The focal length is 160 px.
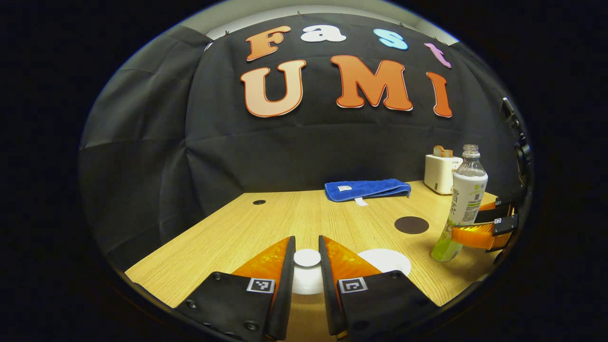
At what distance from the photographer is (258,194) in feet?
2.344

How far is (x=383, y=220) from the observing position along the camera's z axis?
369 millimetres

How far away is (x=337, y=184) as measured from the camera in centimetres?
66.4

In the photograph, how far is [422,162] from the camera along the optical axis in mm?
556

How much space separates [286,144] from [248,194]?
0.337m

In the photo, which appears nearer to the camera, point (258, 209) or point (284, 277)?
point (284, 277)

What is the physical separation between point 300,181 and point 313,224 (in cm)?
31.8

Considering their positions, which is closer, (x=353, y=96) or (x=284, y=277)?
(x=284, y=277)

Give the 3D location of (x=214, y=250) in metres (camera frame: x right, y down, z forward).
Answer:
(-0.203, 0.196, 0.259)

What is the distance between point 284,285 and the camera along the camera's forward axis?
6.6 cm

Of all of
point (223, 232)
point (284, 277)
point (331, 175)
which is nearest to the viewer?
point (284, 277)

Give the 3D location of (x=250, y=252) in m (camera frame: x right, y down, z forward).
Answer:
(-0.116, 0.194, 0.272)

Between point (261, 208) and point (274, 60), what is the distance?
0.767 meters

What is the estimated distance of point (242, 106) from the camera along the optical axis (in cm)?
60.3

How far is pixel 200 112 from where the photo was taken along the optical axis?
1.828ft

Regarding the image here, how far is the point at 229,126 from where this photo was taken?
624 mm

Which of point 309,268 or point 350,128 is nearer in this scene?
point 309,268

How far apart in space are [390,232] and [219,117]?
829 millimetres

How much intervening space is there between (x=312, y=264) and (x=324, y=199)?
20.17 inches

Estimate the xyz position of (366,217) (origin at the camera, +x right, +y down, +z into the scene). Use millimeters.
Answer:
(186, 147, 407)

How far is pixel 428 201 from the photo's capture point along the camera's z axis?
1.289 ft

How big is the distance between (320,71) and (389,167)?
1.899 feet

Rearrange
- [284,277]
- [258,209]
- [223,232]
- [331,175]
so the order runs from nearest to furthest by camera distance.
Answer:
[284,277]
[223,232]
[258,209]
[331,175]
